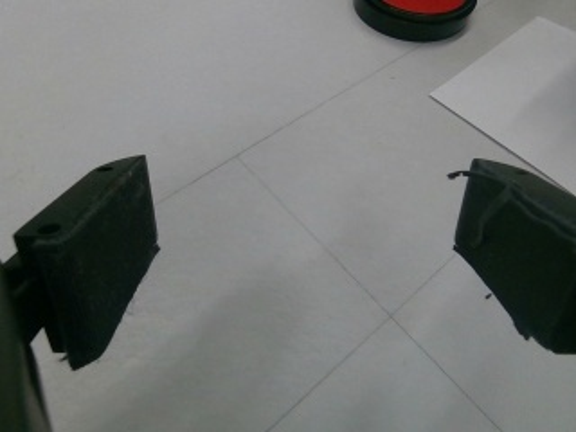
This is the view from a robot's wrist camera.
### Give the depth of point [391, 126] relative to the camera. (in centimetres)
18.6 cm

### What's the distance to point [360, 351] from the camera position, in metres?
0.133 m

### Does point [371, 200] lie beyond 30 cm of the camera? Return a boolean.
False

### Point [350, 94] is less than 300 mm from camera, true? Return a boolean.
True

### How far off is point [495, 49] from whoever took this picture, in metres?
0.218 m

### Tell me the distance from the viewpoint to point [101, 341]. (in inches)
2.9 in

